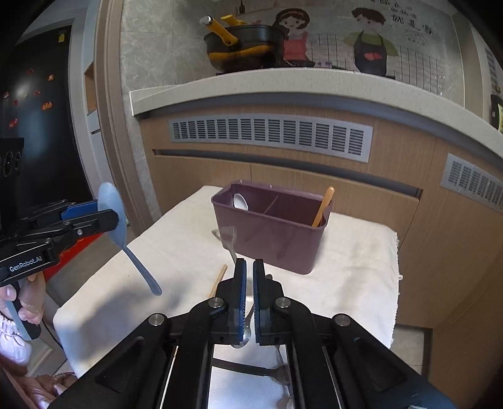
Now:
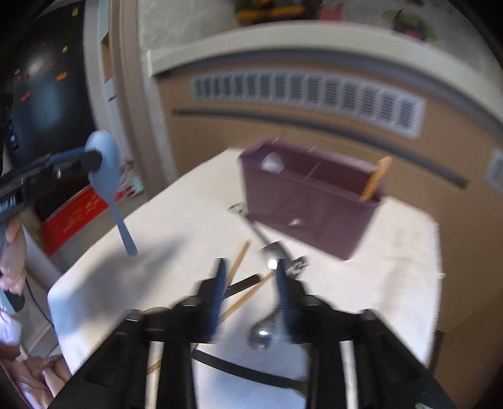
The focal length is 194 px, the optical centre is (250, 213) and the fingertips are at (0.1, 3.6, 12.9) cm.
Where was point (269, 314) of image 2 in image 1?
[245, 319]
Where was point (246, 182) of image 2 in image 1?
[220, 218]
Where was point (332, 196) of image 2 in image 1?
[289, 225]
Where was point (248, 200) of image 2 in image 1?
[223, 233]
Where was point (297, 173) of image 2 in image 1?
[260, 207]
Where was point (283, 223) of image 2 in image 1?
[252, 249]
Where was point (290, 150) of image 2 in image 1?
[255, 187]
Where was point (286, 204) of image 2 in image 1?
[253, 234]
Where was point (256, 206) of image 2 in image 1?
[229, 237]
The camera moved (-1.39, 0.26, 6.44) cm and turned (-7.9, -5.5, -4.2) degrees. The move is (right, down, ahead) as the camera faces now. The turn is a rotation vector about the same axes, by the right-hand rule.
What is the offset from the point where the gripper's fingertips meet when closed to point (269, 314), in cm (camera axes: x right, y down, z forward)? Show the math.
In image 1: (245, 319)
Lens distortion: too large to triangulate
Depth ≈ 18.6 cm
Right of the camera ≈ 2.0 cm
Down from the camera ≈ 10.7 cm
Offset = (right, down, depth) - fingertips = (2.0, 10.7, 18.6) - (0.1, 3.6, 12.9) = (1.9, 7.1, 5.7) cm
Would closing now pinch that exact spot? no
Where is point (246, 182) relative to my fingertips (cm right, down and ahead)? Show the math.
In image 1: (220, 218)
Lens distortion: small
Without the rotation = (220, 218) rotated by (7.9, 5.5, 4.2) degrees = (239, 190)
Parallax in y = 190 - 182 = 8 px, too small to triangulate
Depth ≈ 24.8 cm
Right of the camera = (x - centre x) · depth / focal length = (246 - 250) · 24.8 / 194 = -0.5 cm
Down from the camera = (y - centre y) · depth / focal length = (182 - 213) · 24.8 / 194 = -4.0 cm
Offset = (right, down, depth) - fingertips = (-0.5, -4.0, 24.8) - (0.1, 3.6, 12.9) = (-0.6, -7.6, 11.9) cm
Would closing now pinch that exact spot? no
